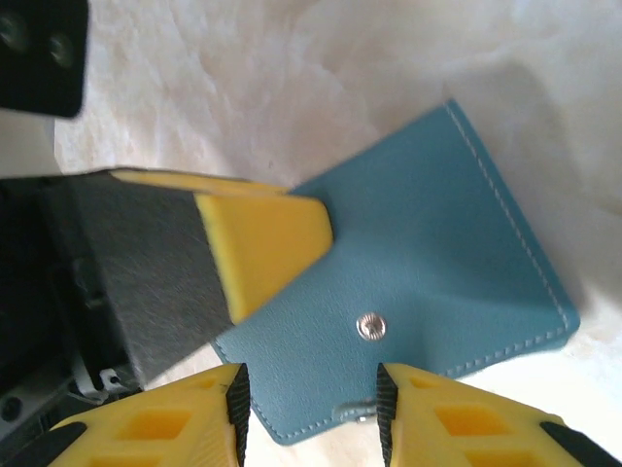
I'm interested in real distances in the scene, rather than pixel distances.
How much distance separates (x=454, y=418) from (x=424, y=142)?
0.074 m

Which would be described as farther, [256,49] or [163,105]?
[163,105]

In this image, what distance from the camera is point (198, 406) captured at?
0.226 feet

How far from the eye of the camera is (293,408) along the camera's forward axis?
13.3 centimetres

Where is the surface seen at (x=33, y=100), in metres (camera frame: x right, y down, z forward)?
(-0.084, -0.041, 0.114)

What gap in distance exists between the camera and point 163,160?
0.883 feet

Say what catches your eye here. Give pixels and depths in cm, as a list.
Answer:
- teal card holder (437, 233): 11.5 cm

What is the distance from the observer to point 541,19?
0.104m

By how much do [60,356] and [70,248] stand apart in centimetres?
3.4

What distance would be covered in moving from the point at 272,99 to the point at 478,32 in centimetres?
9.7

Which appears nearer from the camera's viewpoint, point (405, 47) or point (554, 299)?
point (554, 299)

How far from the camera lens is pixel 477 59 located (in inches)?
4.60

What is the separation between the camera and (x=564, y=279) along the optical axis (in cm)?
11.0

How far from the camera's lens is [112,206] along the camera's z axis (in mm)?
96

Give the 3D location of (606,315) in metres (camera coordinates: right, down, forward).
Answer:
(0.081, 0.021, 0.104)

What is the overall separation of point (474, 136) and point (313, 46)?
0.087 metres

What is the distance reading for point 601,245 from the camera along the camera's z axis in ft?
0.336
